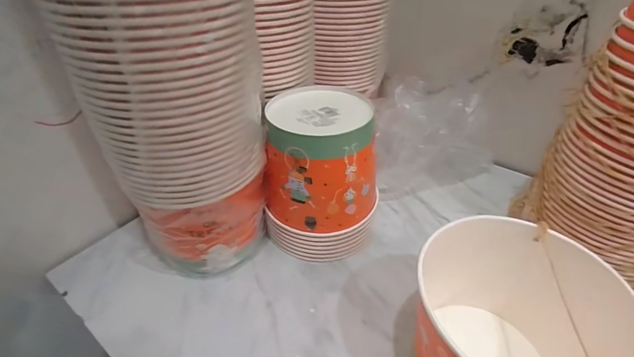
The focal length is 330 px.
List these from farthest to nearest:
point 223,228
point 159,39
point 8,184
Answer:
point 8,184, point 223,228, point 159,39

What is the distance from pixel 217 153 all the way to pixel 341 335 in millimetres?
238

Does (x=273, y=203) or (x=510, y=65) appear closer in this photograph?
(x=273, y=203)

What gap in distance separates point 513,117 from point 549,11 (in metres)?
0.16

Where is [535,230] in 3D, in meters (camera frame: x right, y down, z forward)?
(0.205, 0.049, 0.315)

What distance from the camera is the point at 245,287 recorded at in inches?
16.66

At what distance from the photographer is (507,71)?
53.6 centimetres

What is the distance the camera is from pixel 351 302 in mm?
400

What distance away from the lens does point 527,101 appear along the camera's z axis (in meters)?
0.53

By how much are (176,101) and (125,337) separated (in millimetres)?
275

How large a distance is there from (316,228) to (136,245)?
267mm

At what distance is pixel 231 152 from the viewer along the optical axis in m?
0.34

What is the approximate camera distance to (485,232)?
1.072ft

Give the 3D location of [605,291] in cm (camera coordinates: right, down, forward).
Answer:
(23.2, 9.0, 26.9)

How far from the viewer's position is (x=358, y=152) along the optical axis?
0.38 m

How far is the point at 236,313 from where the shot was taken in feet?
1.30

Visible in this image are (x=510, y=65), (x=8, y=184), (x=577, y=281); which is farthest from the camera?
(x=8, y=184)

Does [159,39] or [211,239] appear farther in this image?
[211,239]

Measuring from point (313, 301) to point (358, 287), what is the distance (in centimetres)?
5.9

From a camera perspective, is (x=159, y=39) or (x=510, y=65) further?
(x=510, y=65)

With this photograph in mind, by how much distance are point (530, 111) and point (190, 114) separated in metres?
0.51

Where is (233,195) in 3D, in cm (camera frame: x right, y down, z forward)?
(-9.0, 1.8, 35.9)

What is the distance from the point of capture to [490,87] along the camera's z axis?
560 mm
